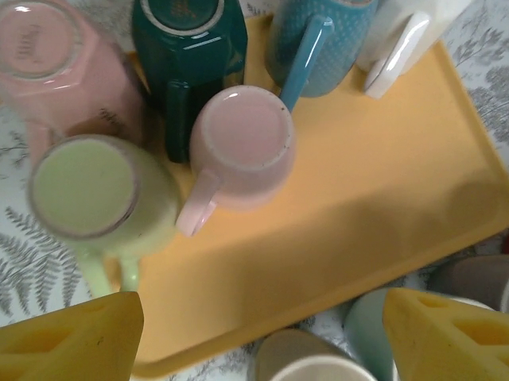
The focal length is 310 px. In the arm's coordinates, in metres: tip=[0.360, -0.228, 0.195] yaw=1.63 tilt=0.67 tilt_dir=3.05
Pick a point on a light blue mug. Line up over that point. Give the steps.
Light blue mug: pixel (316, 36)
Spot straight below the gripper: (237, 274)
Error right in the picture ≈ 0.051 m
Error up in the picture ≈ 0.164 m
Picture right, in the arm's axes = (cos(yaw), sin(yaw)) = (cos(1.63), sin(1.63)) = (-0.059, 0.998)
Picture up, in the arm's axes = (-sin(yaw), cos(yaw)) = (-0.998, -0.059)
Move = error right * picture right + error up * picture up = 0.051 * (-0.059, 0.998) + 0.164 * (-0.998, -0.059) = (-0.167, 0.041) m
Goal = tip + move = (0.360, -0.228) + (-0.167, 0.041) = (0.193, -0.187) m
Distance to move = sqrt((-0.167)^2 + 0.041^2) = 0.172 m
Lined up to begin with (within 0.02 m)? 0.172 >= 0.02, so no
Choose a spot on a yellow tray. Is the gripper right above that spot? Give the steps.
Yellow tray: pixel (398, 184)
Spot straight below the gripper: (237, 274)
Error right in the picture ≈ 0.151 m
Error up in the picture ≈ 0.079 m
Picture right, in the arm's axes = (cos(yaw), sin(yaw)) = (cos(1.63), sin(1.63)) = (-0.059, 0.998)
Picture up, in the arm's axes = (-sin(yaw), cos(yaw)) = (-0.998, -0.059)
Move = error right * picture right + error up * picture up = 0.151 * (-0.059, 0.998) + 0.079 * (-0.998, -0.059) = (-0.088, 0.146) m
Goal = tip + move = (0.360, -0.228) + (-0.088, 0.146) = (0.272, -0.082) m
Distance to move = sqrt((-0.088)^2 + 0.146^2) = 0.170 m
Lined up (within 0.02 m)? 0.170 >= 0.02, so no
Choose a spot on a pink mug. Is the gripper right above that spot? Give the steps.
Pink mug: pixel (69, 81)
Spot straight below the gripper: (237, 274)
Error right in the picture ≈ -0.097 m
Error up in the picture ≈ 0.108 m
Picture right, in the arm's axes = (cos(yaw), sin(yaw)) = (cos(1.63), sin(1.63)) = (-0.059, 0.998)
Picture up, in the arm's axes = (-sin(yaw), cos(yaw)) = (-0.998, -0.059)
Move = error right * picture right + error up * picture up = -0.097 * (-0.059, 0.998) + 0.108 * (-0.998, -0.059) = (-0.102, -0.103) m
Goal = tip + move = (0.360, -0.228) + (-0.102, -0.103) = (0.258, -0.331) m
Distance to move = sqrt((-0.102)^2 + (-0.103)^2) = 0.145 m
Lined up (within 0.02 m)? 0.145 >= 0.02, so no
